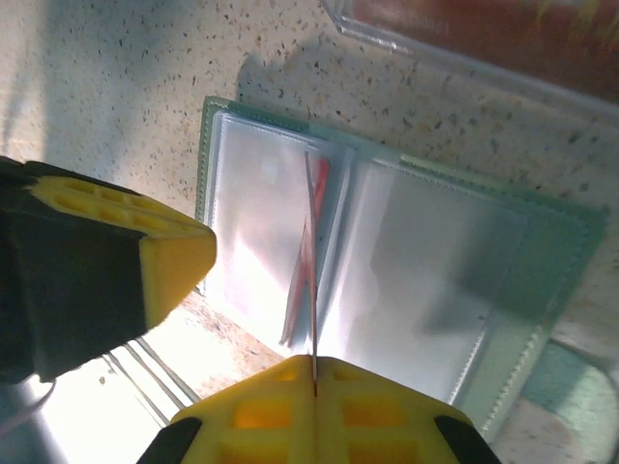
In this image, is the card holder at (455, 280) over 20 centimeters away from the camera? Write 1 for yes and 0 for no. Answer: 0
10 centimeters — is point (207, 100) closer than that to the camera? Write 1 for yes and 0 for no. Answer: 0
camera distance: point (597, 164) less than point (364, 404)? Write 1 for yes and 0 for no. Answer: 0
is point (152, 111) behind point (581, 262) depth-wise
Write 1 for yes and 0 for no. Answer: 1
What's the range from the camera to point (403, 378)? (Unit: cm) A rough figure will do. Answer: 14 centimeters
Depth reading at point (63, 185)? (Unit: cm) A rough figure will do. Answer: 13 centimeters
